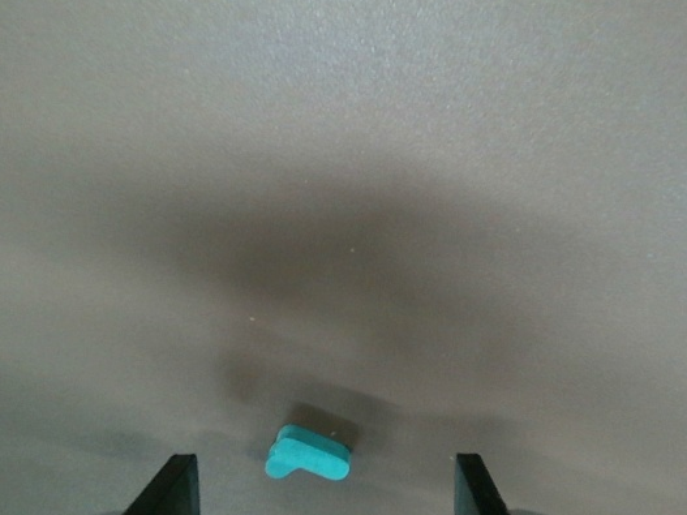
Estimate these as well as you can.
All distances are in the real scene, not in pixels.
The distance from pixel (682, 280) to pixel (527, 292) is 4.8 cm.
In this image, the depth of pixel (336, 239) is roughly 14.6 cm.
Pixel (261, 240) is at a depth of 14.6 cm.
